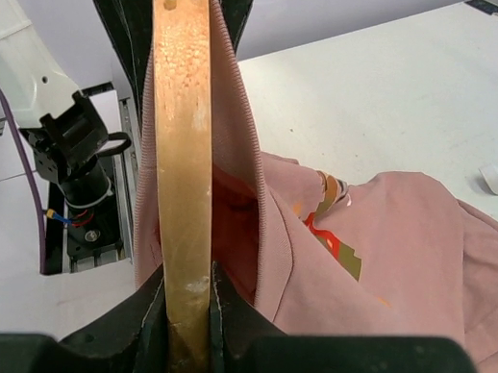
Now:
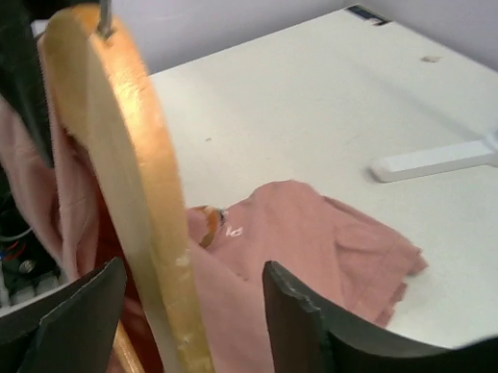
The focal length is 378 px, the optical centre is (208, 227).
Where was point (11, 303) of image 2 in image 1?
[71, 270]
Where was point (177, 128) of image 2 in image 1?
[259, 116]
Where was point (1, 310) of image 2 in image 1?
[62, 276]
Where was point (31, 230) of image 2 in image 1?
[101, 201]
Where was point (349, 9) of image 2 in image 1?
[468, 2]
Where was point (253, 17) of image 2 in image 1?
[355, 8]
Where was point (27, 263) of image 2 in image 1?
[92, 233]
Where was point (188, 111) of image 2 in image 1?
[274, 99]
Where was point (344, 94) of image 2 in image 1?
[454, 94]
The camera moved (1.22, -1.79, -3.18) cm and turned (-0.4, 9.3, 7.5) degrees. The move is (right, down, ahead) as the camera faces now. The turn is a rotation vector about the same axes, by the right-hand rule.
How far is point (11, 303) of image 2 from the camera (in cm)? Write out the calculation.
In image 1: (71, 270)
Lens distortion: small
Corrected for the turn = (71, 270) rotated by (0.4, -9.3, -7.5) degrees = (4, 294)
Disparity in y = 294 - 303 = -9 px, too small to triangulate
Depth ~ 46.0 cm
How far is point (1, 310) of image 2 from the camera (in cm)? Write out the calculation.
In image 1: (62, 276)
Lens distortion: small
Corrected for the turn = (62, 276) rotated by (0.4, -9.3, -7.5) degrees = (-5, 301)
Disparity in y = 301 - 310 = -9 px, too small to triangulate
Depth ~ 45.3 cm
